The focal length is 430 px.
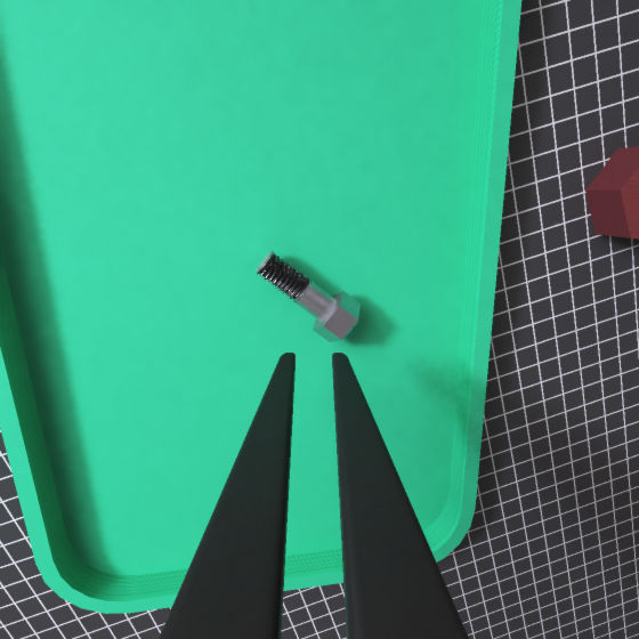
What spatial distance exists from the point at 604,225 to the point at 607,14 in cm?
8.7

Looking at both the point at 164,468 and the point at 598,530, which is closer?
the point at 164,468

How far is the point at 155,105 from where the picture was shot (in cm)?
16.2

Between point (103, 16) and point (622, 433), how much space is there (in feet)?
1.031

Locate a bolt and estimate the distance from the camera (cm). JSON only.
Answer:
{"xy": [313, 299], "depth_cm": 17.6}

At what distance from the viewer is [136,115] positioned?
0.533 ft

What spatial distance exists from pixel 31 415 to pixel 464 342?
7.68 inches

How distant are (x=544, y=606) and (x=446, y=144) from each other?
0.935 feet

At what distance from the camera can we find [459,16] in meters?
0.169

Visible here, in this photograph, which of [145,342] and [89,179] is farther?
[145,342]

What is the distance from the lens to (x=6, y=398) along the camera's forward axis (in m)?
0.170

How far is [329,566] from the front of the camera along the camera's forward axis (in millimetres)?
221

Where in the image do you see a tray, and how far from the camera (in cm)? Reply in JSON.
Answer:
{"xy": [177, 235], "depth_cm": 17.6}

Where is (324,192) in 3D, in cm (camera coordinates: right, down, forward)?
(0.2, -5.3, 18.0)

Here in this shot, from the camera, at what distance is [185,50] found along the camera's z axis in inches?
6.25

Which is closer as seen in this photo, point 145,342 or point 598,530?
point 145,342

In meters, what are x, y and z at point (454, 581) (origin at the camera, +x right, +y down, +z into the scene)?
(0.080, 0.156, 0.254)

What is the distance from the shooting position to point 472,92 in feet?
0.581

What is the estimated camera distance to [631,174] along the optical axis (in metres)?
0.179
